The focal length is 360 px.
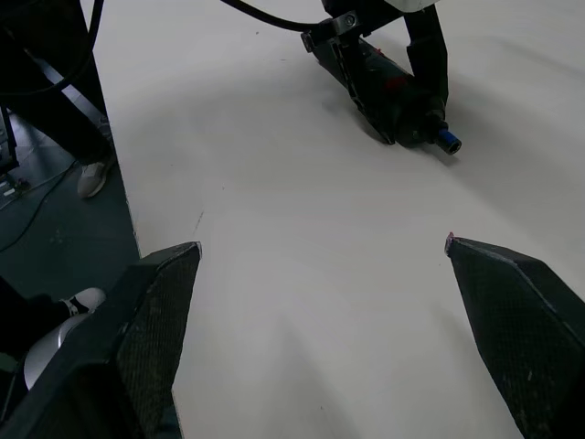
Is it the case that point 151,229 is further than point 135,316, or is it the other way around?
point 151,229

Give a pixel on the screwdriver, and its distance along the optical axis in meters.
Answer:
[393, 96], 0.230 meters

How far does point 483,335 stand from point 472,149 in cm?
17.1

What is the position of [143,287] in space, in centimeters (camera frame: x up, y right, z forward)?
(-1.3, -2.8, 6.9)

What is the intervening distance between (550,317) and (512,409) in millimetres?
23

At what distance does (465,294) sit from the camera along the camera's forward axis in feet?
0.30

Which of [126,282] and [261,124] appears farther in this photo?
[261,124]

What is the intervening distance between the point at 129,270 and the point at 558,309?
83mm

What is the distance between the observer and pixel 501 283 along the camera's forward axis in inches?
3.04

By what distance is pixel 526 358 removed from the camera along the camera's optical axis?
68 millimetres

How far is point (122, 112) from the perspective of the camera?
32.5 cm

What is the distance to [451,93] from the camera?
25.4cm

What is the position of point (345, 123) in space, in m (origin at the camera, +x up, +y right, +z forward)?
(0.069, 0.042, 0.260)

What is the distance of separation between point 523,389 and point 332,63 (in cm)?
24.4

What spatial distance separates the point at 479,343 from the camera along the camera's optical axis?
84 mm

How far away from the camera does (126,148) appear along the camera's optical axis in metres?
0.29

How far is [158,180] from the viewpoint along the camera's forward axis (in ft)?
0.85

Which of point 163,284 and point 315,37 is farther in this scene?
point 315,37
